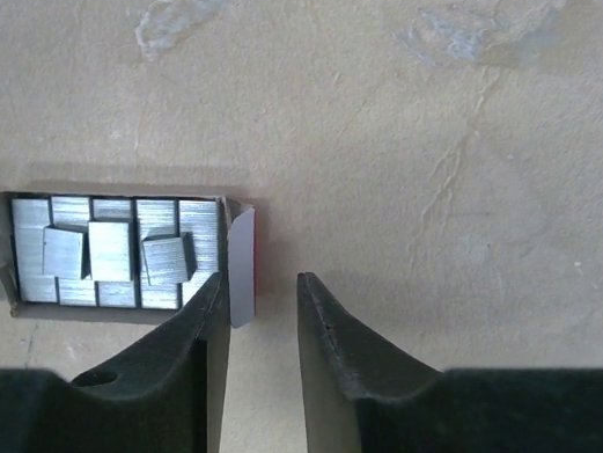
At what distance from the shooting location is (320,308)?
4.38 inches

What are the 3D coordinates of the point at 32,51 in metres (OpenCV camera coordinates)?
(-0.080, -0.052, 0.144)

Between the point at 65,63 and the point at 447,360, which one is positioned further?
the point at 447,360

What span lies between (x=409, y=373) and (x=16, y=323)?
14.2cm

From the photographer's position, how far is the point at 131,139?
0.492ft

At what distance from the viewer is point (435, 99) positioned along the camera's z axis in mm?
150

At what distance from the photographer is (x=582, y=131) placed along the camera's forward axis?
0.152m

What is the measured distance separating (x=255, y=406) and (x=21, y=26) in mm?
140

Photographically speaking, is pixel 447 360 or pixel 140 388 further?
pixel 447 360

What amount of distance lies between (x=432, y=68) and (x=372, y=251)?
57 millimetres

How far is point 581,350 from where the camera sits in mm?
168

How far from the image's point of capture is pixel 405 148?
0.152 metres

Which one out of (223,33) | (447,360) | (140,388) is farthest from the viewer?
(447,360)

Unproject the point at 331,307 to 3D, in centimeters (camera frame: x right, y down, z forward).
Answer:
(0.7, 1.8, 11.4)

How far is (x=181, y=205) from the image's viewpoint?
0.151 metres

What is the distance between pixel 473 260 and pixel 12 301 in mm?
149

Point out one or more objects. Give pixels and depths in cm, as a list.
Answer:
- staples [116,253]: 15.0 cm

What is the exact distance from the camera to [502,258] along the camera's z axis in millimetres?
161
